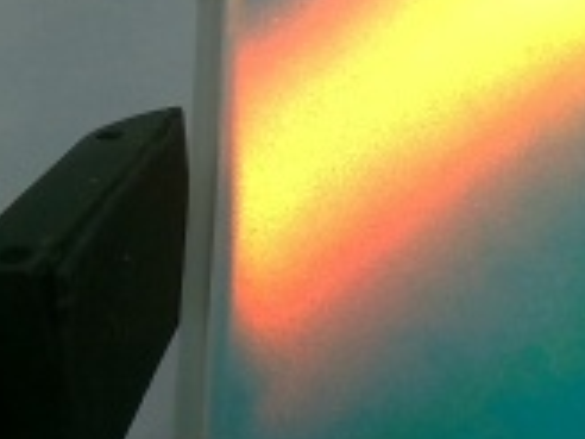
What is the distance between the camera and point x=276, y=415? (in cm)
8

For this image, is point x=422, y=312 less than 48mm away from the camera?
No.

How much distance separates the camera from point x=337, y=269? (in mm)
85

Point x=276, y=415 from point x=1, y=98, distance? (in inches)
5

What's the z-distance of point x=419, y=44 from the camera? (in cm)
9

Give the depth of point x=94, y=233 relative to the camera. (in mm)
75

